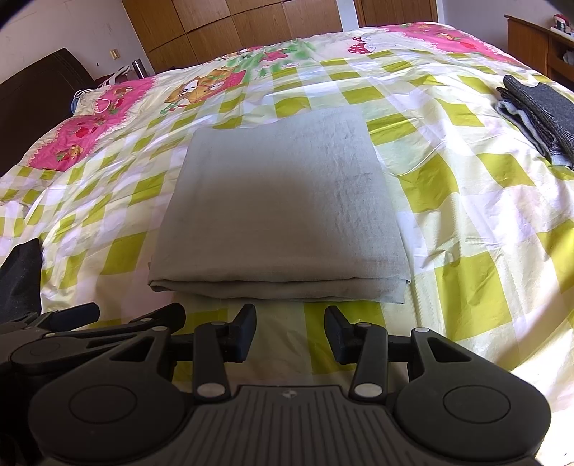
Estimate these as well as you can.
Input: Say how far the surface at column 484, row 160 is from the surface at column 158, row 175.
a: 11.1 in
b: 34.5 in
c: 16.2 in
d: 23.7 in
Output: c
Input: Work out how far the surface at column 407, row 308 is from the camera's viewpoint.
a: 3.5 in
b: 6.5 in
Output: b
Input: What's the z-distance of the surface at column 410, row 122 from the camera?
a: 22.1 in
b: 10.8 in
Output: b
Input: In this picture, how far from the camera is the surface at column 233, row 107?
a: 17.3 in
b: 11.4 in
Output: a
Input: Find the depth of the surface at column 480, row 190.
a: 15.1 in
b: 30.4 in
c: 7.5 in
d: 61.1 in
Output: c
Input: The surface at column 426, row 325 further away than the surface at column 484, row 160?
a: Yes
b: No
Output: b
